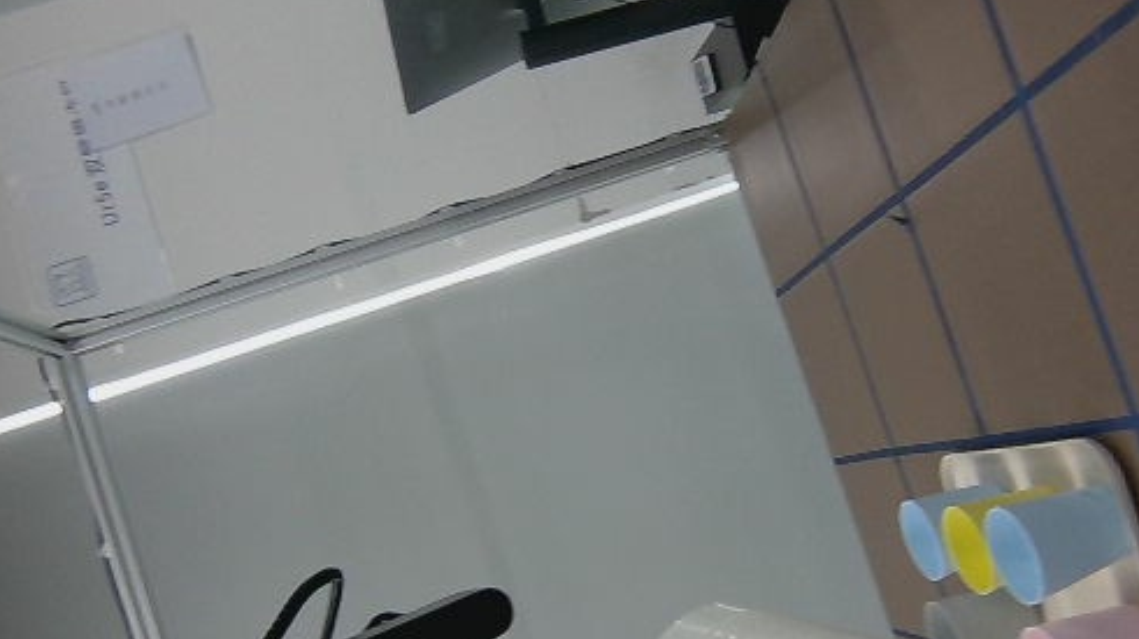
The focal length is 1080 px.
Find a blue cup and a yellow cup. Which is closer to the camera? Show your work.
Blue cup: pixel (1049, 540), depth ≈ 77.7 cm
Yellow cup: pixel (963, 526), depth ≈ 90.0 cm
Comparison: 77.7 < 90.0
Closer: blue cup
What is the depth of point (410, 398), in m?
2.494
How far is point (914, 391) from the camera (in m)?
1.113
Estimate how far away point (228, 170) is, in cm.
254.0
